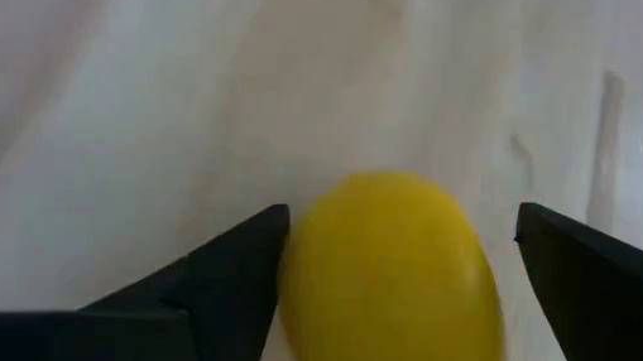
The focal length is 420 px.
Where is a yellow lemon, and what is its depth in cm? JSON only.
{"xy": [390, 273], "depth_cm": 8.7}
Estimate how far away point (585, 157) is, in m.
0.15
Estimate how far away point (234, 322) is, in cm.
7.4
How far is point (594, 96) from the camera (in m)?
0.15
